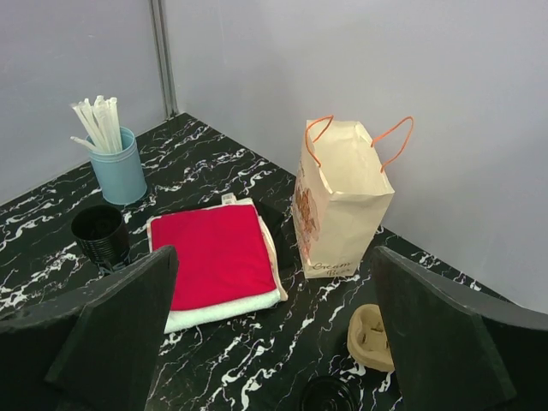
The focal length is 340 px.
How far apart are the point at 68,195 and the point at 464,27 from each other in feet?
2.958

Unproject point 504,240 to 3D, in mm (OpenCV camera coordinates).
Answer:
(475, 65, 693)

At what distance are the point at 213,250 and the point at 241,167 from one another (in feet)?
1.099

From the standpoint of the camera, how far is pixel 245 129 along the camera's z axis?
983mm

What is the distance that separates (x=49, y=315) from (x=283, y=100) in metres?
0.819

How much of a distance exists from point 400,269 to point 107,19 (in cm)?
97.3

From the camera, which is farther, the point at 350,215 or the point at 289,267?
the point at 289,267

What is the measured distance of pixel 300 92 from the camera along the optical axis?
79.1cm

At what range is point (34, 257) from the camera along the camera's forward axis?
2.295 feet

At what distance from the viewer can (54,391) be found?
0.068 m

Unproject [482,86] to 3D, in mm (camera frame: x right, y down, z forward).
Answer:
(346, -208, 560)

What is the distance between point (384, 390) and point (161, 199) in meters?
0.649

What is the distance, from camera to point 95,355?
8.2 cm

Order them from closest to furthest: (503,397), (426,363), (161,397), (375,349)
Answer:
(503,397) < (426,363) < (161,397) < (375,349)

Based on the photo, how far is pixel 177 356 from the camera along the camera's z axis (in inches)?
23.68

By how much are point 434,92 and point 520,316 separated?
63.5 centimetres

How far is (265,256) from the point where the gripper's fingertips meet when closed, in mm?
561

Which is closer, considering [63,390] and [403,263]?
[63,390]

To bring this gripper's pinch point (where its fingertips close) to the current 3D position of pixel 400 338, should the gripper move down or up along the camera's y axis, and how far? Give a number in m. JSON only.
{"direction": "down", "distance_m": 0.025}

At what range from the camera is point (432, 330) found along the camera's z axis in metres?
0.091

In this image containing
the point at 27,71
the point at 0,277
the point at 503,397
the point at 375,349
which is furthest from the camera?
the point at 27,71

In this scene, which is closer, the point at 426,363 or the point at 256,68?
the point at 426,363

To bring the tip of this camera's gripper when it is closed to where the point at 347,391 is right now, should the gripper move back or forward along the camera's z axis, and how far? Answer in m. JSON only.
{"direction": "forward", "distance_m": 0.355}

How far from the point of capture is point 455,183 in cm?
68.8

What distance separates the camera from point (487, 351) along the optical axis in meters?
0.068

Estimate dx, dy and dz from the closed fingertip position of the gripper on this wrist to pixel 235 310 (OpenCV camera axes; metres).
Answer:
(-0.078, 0.174, 0.491)

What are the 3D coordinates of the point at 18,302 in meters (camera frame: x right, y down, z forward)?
(-0.494, 0.179, 0.633)
